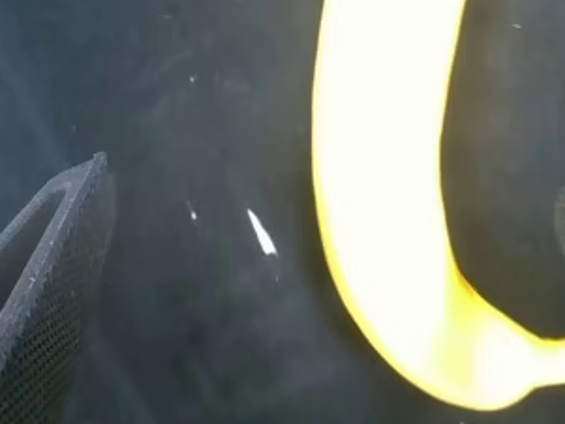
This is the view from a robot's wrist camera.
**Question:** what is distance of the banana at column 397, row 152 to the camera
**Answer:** around 15 cm

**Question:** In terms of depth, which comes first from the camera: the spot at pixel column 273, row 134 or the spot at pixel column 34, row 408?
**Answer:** the spot at pixel column 34, row 408

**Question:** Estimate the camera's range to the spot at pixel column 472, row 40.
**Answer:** around 17 cm

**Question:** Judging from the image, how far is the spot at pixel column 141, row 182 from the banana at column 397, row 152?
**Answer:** around 8 cm

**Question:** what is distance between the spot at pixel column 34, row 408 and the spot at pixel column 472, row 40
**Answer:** around 14 cm

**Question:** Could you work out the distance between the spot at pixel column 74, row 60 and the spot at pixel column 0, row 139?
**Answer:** around 3 cm

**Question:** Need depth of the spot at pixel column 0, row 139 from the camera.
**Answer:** around 18 cm

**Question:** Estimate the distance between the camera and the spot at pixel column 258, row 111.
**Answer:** around 18 cm

